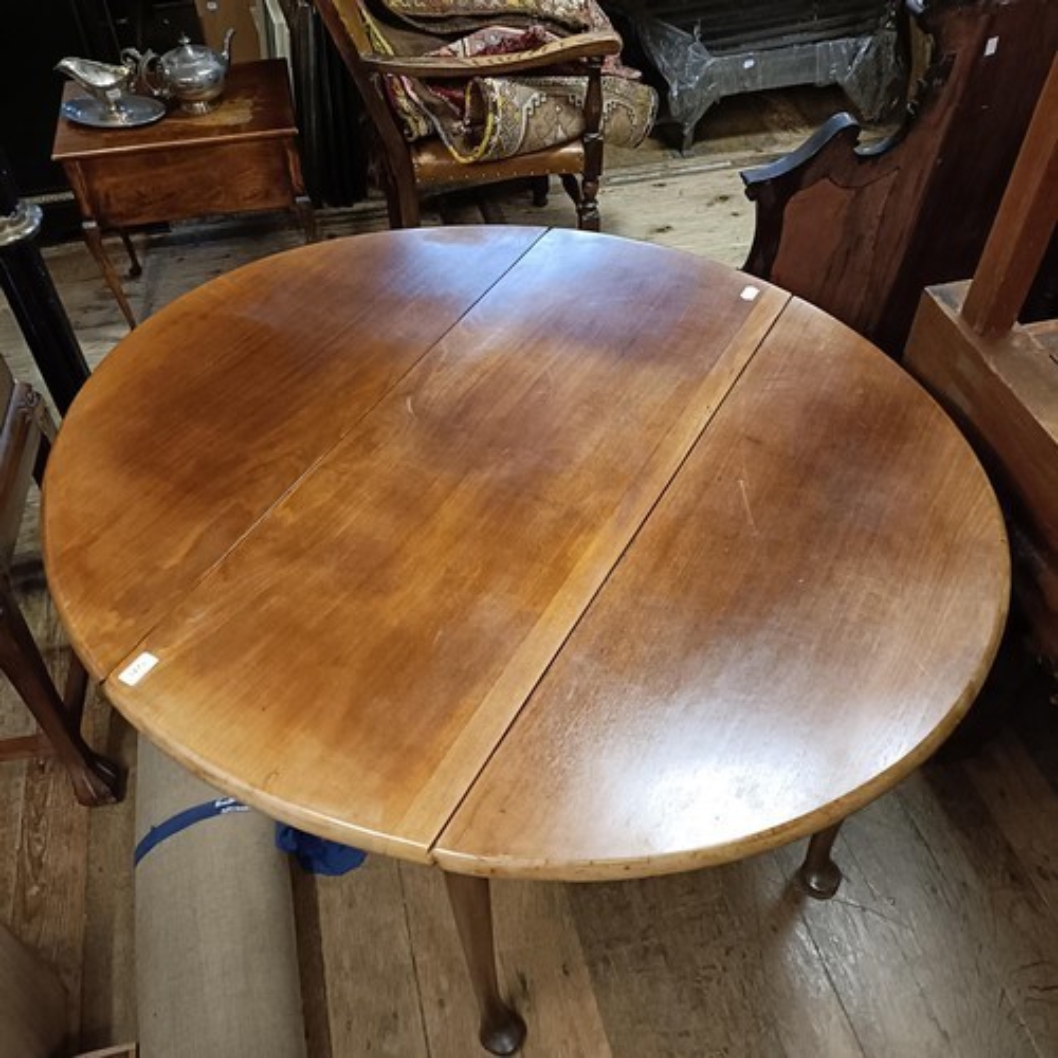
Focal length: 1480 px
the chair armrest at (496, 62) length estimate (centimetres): 54
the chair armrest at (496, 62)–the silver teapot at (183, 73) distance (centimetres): 68
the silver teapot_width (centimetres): 22
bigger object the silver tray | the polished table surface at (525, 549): polished table surface
